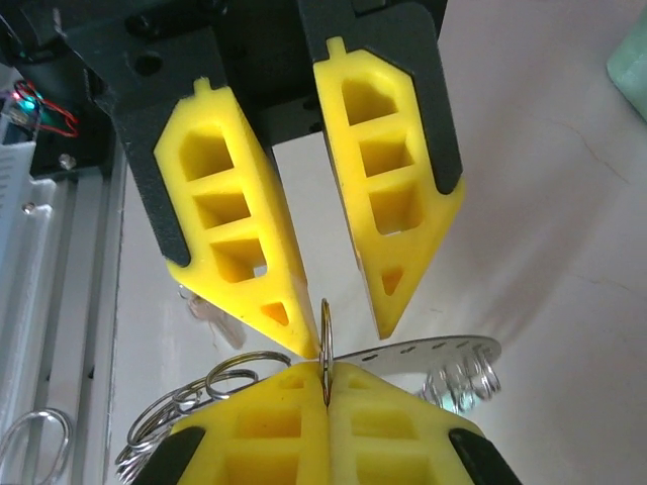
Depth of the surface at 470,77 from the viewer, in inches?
15.8 inches
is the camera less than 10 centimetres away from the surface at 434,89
yes
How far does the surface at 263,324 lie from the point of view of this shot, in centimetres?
9.0 centimetres
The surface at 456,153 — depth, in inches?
3.4 inches
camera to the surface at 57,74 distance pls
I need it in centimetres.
33.1 centimetres
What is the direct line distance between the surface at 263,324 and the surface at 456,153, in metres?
0.057 metres
